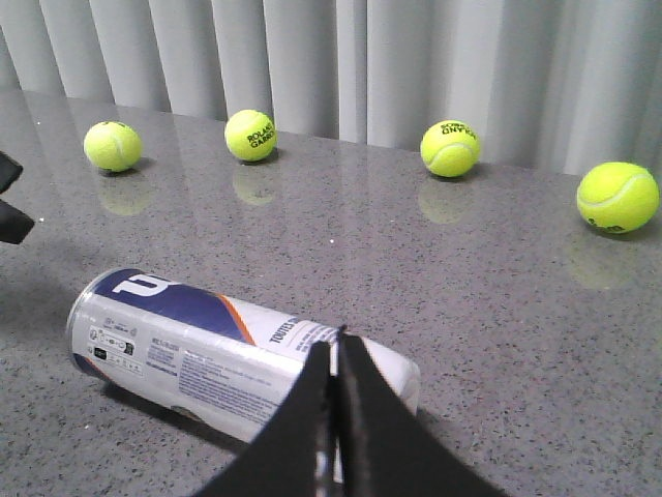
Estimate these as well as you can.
- the surface at x=470, y=134 distance to camera: 0.611 m
- depth at the surface at x=48, y=142: 0.809 m
- real distance the surface at x=80, y=140 to the surface at x=48, y=142: 0.048 m
- the surface at x=463, y=25 depth from viewpoint: 0.621 m
- 3D dist the surface at x=470, y=134 to the surface at x=501, y=89: 0.074 m
- spatial distance the surface at x=72, y=126 to the surface at x=137, y=473: 0.745 m
- the surface at x=501, y=89 depth from viewpoint: 0.628 m
- camera range to the surface at x=137, y=473: 0.290 m
